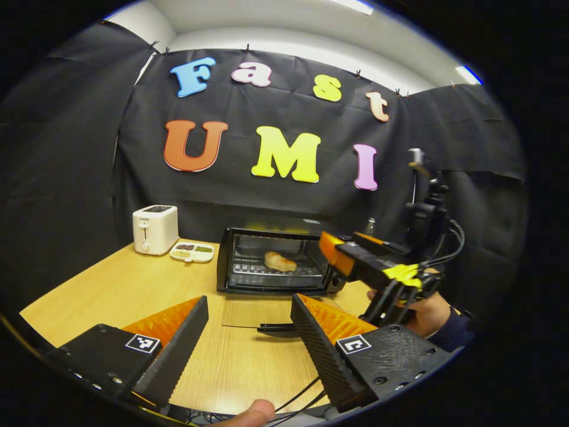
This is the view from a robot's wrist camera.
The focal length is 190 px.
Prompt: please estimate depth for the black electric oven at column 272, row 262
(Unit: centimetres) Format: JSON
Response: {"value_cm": 45.6}

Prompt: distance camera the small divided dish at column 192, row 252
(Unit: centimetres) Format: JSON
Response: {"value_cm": 56.2}

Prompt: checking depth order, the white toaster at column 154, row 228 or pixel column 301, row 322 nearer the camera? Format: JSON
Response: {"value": "pixel column 301, row 322"}

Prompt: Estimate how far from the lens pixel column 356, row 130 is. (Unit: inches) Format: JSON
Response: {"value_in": 36.4}

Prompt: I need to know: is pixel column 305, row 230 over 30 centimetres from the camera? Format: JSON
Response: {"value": true}

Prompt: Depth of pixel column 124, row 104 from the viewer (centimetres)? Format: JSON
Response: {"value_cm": 50.6}

